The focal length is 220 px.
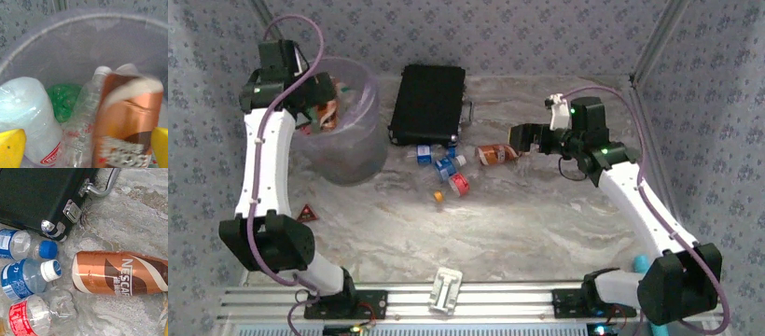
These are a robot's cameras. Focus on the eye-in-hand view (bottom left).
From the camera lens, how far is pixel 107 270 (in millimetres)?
278

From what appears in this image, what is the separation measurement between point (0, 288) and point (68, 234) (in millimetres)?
168

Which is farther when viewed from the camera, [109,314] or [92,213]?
[92,213]

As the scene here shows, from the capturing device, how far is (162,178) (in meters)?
0.362

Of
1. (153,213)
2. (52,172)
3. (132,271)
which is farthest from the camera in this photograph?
(52,172)

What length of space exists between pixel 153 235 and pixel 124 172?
0.133 m

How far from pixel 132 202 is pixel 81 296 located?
17.0cm

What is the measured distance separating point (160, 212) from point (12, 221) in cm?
24.6

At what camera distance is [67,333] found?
1.093 feet

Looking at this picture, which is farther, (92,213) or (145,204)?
(92,213)

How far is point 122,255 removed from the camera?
0.283 metres

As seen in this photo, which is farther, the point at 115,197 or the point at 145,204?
the point at 115,197

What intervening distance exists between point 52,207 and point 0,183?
0.529 ft

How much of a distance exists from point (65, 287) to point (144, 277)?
0.452 feet

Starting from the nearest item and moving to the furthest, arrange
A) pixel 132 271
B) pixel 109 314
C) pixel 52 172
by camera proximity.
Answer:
pixel 132 271 → pixel 109 314 → pixel 52 172

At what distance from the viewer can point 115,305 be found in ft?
1.051

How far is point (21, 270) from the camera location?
1.084 ft

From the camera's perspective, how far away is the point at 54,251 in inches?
14.61

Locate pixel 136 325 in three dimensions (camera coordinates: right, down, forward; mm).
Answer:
(67, 94, 301)

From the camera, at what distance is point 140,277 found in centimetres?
26.9

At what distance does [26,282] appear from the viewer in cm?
32.7

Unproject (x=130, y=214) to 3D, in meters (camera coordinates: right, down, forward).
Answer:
(0.072, -0.059, 0.362)

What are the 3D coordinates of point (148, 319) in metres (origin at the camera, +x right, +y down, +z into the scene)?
(0.080, 0.085, 0.298)
